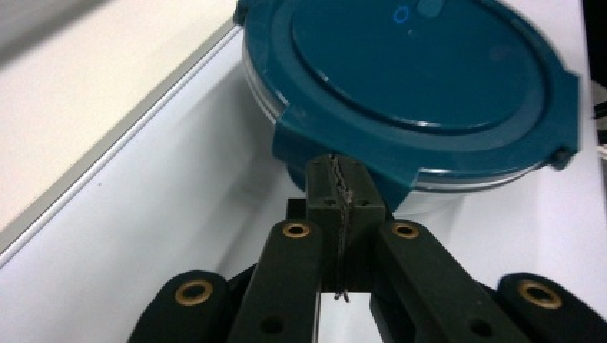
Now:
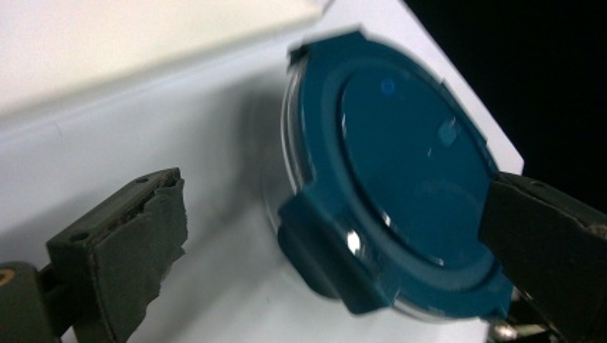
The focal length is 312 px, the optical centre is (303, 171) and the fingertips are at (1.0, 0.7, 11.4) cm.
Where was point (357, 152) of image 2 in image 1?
[327, 67]
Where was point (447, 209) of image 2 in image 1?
[467, 75]
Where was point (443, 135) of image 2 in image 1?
[422, 8]
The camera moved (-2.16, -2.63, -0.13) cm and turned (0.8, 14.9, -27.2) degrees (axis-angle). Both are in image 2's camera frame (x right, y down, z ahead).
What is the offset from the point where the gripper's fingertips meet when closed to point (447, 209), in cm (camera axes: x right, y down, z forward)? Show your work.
Same point in image 1: (467, 75)
Lens distortion: small
Without the rotation = (467, 75) rotated by (-0.8, -14.9, 27.2) degrees = (397, 148)
Shift in y = 148 − 209 = -61 px
Pixels from centre = 148 − 171 = -23 px
Depth = (focal length × move down − pixels from centre × move ahead) / shift = (312 × (-2.63) − (-23) × (-0.13)) / (-61) = (-820.56 − 2.99) / (-61) = -823.55 / (-61) = 13.5 cm
Right of the camera = (x − centre x) × depth / focal length = (447 − 303) × 13.5 / 312 = 6.2 cm
Down from the camera = (y − centre y) × depth / focal length = (209 − 171) × 13.5 / 312 = 1.6 cm
From the fingertips = (right, down, depth) − fingertips = (6.2, 1.6, 13.5) − (1.0, 0.7, 11.4) = (5.2, 0.9, 2.1) cm
If I closed now, would that point be between the fingertips? no
